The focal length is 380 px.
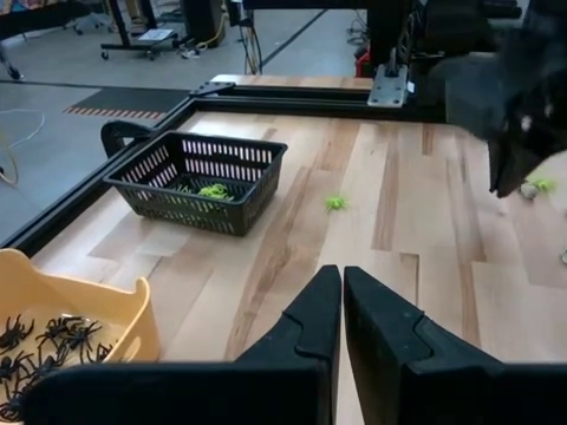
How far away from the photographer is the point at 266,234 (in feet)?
1.23

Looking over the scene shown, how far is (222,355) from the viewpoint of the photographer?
0.895 ft

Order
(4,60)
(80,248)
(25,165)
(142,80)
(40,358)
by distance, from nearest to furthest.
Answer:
1. (40,358)
2. (80,248)
3. (25,165)
4. (142,80)
5. (4,60)

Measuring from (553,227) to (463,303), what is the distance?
0.14m

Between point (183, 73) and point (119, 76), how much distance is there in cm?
59.9

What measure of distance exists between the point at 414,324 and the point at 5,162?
2.92 m

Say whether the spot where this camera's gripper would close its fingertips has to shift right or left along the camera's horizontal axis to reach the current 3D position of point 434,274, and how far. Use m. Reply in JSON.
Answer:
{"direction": "right", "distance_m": 0.110}

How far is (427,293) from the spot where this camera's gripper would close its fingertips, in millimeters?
219

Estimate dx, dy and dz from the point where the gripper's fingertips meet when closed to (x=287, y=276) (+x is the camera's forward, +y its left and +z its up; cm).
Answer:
(21.9, 1.3, -3.5)

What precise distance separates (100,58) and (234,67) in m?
1.57

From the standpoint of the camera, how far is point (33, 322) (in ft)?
1.00

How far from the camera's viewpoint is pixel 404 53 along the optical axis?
0.52 metres

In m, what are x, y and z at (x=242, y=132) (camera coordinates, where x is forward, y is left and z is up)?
(0.560, 0.058, 0.115)

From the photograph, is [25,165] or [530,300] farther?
[25,165]

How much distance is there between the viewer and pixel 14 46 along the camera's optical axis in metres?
4.68

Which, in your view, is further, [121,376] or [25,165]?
[25,165]

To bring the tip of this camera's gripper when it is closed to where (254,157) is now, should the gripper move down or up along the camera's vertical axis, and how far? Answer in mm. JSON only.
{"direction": "up", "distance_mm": 80}

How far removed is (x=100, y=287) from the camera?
285 millimetres

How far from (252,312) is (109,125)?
372 millimetres

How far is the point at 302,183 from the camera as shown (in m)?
0.44

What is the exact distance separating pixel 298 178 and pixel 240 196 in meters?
0.07

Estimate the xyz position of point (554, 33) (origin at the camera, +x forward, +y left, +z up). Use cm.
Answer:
(24.0, -17.9, 11.8)

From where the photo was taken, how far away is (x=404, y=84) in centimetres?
59.6

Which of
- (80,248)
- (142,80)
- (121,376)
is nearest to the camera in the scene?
(121,376)

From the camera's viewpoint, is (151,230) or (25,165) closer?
(151,230)

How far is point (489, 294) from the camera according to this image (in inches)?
11.47

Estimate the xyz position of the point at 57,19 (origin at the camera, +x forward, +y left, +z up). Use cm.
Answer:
(500.6, 285.5, 244.6)
